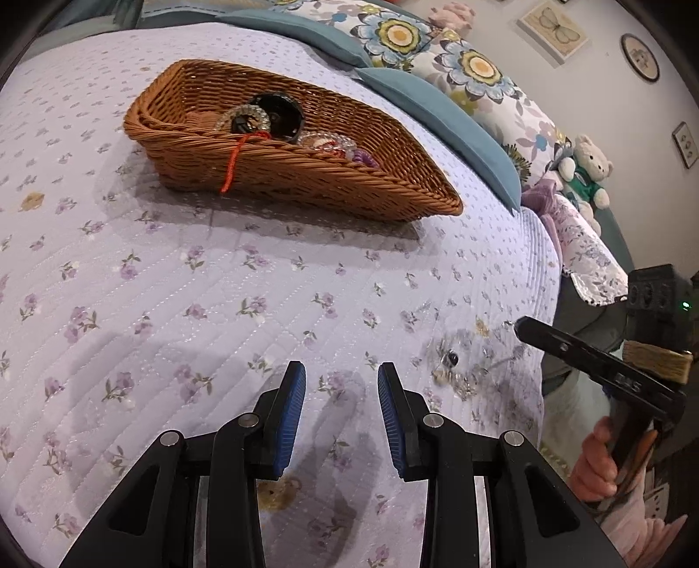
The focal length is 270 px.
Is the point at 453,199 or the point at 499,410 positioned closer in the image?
the point at 499,410

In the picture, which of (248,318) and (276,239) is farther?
(276,239)

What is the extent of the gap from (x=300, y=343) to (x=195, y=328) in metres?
0.056

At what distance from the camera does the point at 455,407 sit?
0.168 m

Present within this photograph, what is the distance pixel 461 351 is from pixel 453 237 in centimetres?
17.3

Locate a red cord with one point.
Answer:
(230, 163)

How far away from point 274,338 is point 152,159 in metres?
0.134

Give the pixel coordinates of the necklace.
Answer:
[455,367]

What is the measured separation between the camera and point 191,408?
95mm

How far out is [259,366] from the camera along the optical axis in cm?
12.3

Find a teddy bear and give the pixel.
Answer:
(586, 171)

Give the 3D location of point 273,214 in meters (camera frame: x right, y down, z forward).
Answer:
(-0.051, -0.061, 0.185)

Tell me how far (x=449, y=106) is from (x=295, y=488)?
2.999 ft

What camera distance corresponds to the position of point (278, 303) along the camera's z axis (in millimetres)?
148

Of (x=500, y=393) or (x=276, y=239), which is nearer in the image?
(x=276, y=239)

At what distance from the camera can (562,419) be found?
1.804 ft

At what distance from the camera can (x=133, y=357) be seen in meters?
0.090

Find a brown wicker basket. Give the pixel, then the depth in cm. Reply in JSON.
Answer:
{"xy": [393, 192], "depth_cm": 17.9}

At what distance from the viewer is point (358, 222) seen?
23.5cm

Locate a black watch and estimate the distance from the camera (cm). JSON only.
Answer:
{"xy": [280, 115], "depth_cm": 19.0}

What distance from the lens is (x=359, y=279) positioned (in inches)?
7.68

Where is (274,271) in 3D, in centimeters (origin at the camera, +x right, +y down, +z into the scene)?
(-4.2, -1.7, 15.9)
